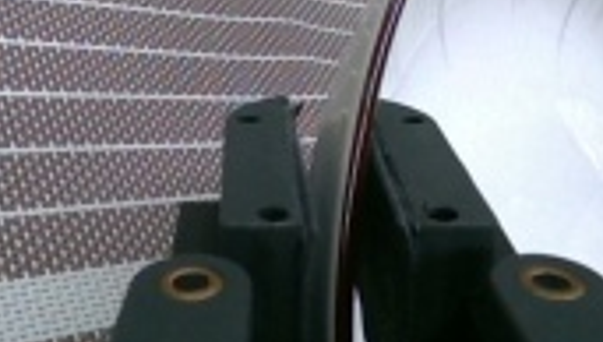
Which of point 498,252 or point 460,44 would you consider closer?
point 498,252

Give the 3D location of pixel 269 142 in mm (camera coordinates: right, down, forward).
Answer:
(-4, -4, 96)

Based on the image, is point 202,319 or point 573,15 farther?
point 573,15

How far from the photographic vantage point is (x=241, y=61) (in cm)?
19.9

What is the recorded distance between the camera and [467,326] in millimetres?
77

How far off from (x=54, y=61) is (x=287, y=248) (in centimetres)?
10.1

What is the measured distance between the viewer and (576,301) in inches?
2.67

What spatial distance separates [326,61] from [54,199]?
10.4cm

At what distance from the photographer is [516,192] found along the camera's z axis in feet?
0.603

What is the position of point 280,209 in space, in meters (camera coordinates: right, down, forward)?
(-0.002, 0.004, 0.081)

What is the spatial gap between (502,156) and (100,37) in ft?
0.318

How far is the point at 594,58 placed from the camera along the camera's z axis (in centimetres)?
19.1

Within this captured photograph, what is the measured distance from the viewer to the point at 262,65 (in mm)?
205

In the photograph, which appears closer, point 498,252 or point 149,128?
point 498,252

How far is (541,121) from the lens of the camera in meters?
0.188

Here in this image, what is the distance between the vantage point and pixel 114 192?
15.2 cm

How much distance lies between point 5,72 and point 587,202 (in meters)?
0.140

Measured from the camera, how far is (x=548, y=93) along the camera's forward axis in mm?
188

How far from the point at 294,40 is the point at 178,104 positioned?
0.183ft

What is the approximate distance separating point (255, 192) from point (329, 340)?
1.7cm

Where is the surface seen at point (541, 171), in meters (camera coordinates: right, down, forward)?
(0.058, 0.000, 0.189)
